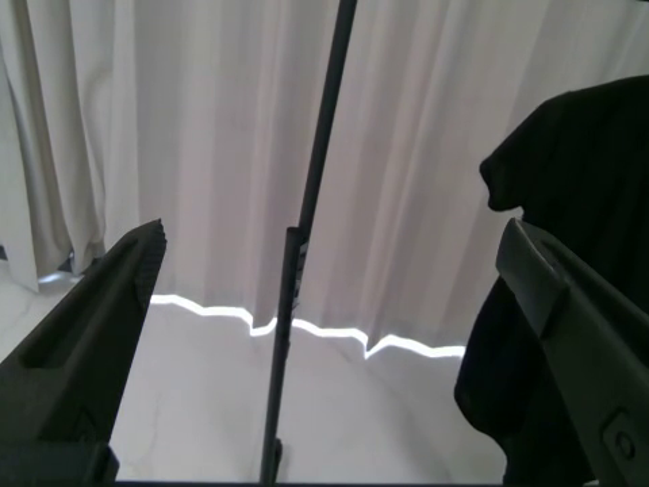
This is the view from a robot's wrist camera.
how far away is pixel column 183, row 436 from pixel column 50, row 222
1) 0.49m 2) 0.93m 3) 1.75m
2
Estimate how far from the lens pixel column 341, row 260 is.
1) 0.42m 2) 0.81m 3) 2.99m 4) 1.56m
4
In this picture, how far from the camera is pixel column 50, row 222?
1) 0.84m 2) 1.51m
2
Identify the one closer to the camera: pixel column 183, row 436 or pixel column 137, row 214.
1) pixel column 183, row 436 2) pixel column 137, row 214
1
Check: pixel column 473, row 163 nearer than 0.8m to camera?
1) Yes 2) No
2
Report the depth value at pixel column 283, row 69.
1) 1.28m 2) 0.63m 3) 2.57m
1
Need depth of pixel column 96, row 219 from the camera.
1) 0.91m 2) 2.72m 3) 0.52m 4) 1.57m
4
